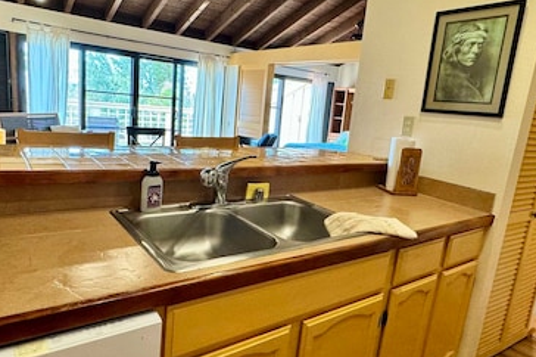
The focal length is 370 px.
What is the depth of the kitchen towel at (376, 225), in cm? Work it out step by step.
Edges: (325, 228), (415, 231)
Actual size ≈ 31.6 cm
Size in pixels = sqrt((415 - 325)^2 + (231 - 228)^2) = 90 px
Distance = focal length * actual size / size in pixels = 370 * 31.6 / 90 = 129.9 cm
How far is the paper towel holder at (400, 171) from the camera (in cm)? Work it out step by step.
Edges: (403, 147), (402, 195)
Actual size ≈ 24.0 cm
Size in pixels = sqrt((403 - 402)^2 + (195 - 147)^2) = 48 px
Distance = focal length * actual size / size in pixels = 370 * 24.0 / 48 = 185.0 cm
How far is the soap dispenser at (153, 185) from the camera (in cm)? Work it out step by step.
Edges: (152, 160), (151, 209)
Actual size ≈ 17.5 cm
Size in pixels = sqrt((152 - 151)^2 + (209 - 160)^2) = 49 px
Distance = focal length * actual size / size in pixels = 370 * 17.5 / 49 = 132.1 cm
